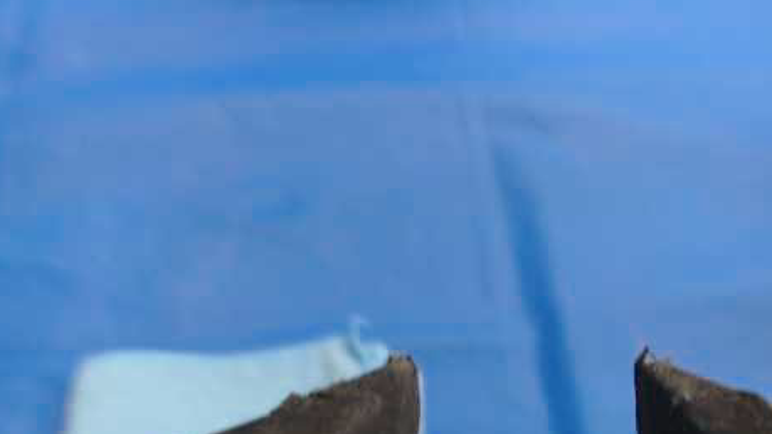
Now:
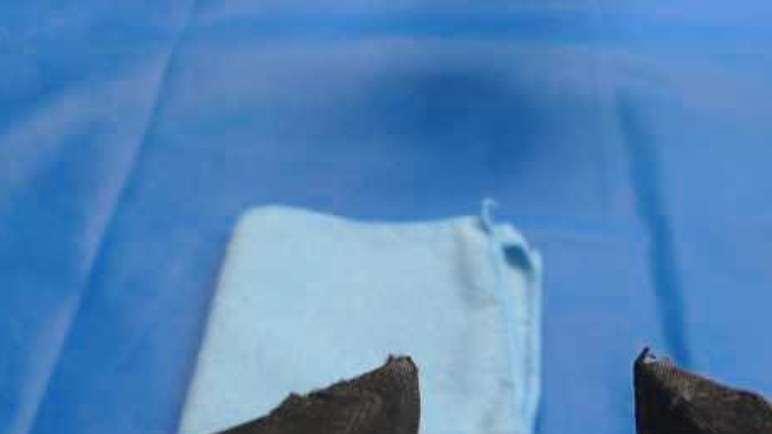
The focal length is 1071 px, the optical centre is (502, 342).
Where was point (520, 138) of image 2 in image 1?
[388, 217]
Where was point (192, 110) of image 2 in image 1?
[9, 214]
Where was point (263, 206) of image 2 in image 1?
[101, 339]
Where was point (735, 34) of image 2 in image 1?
[618, 52]
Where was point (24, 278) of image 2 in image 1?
out of view
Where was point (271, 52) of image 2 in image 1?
[96, 125]
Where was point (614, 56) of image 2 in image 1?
[486, 94]
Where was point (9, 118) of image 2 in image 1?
out of view
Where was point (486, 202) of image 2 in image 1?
[354, 319]
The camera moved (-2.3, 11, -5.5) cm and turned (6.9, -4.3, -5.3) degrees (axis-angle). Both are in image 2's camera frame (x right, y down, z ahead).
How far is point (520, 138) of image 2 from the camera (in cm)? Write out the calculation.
In image 1: (388, 217)
Lens distortion: small
Corrected for the turn = (388, 217) rotated by (-6.9, 4.3, 5.3) degrees = (475, 341)
Shift in y = 341 - 138 = 203 px
Pixels from centre = 341 - 342 = -1 px
Depth = (focal length * move down - pixels from centre * move ahead) / shift = (1071 * 11 - (-1) * (-5.5)) / 203 = (11781 - 5.5) / 203 = 11775.5 / 203 = 58.0 cm
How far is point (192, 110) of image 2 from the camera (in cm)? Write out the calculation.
In image 1: (9, 214)
Lens distortion: small
Corrected for the turn = (9, 214) rotated by (-6.9, 4.3, 5.3) degrees = (115, 306)
Shift in y = 306 - 110 = 196 px
Pixels from centre = 306 - 342 = -36 px
Depth = (focal length * move down - pixels from centre * move ahead) / shift = (1071 * 11 - (-36) * (-5.5)) / 196 = (11781 - 198) / 196 = 11583 / 196 = 59.1 cm
